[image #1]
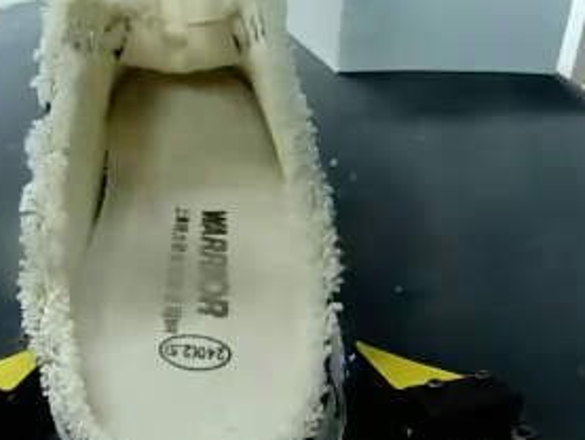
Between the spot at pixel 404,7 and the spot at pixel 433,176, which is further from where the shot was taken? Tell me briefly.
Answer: That's the spot at pixel 404,7.
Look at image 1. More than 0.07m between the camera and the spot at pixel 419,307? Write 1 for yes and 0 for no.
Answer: 1
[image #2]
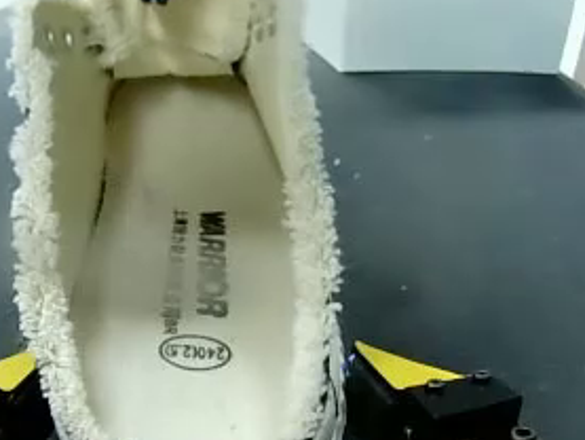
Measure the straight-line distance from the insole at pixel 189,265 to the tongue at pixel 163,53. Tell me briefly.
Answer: roughly 0.08m
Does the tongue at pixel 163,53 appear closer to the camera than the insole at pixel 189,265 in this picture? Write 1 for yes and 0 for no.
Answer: 0
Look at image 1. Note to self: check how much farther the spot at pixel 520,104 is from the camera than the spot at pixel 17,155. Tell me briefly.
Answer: by 0.12m
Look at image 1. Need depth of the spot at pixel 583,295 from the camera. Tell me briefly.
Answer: The depth is 0.18m.
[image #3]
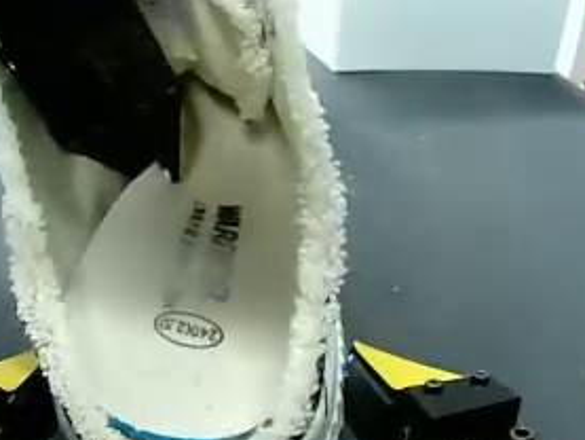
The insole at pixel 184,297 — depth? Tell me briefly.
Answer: The insole at pixel 184,297 sits about 0.11m away.
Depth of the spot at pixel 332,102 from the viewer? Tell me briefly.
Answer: Roughly 0.29m.
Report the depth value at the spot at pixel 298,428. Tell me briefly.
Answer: Estimated at 0.09m.
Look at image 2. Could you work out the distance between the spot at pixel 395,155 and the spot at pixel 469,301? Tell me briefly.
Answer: roughly 0.10m
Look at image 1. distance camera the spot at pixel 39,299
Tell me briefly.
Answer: 0.09m, roughly.
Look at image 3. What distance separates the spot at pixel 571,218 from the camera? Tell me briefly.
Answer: I'd estimate 0.22m.
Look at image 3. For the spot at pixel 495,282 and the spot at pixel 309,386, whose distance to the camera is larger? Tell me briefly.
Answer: The spot at pixel 495,282 is deeper.
